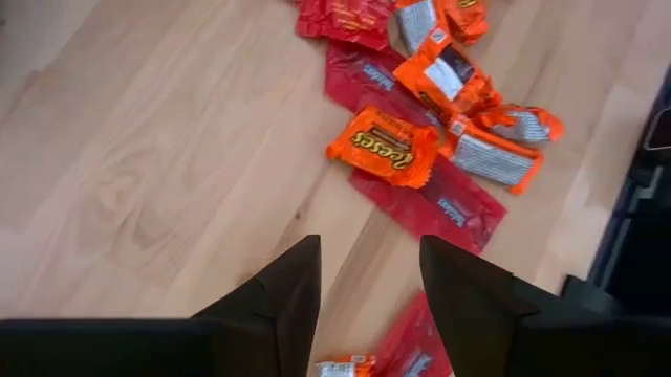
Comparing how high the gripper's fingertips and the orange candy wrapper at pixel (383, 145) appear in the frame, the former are lower.
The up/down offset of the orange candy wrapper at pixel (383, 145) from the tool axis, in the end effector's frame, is 0.5 cm up.
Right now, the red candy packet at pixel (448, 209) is 15.5 cm from the gripper tips.
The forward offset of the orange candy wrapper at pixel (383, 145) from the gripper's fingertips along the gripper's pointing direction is 13.8 cm.
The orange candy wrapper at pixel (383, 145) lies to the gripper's right.
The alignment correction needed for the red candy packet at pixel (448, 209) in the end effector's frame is 6.9 cm right and 4.2 cm down.
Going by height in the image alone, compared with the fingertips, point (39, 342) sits lower.
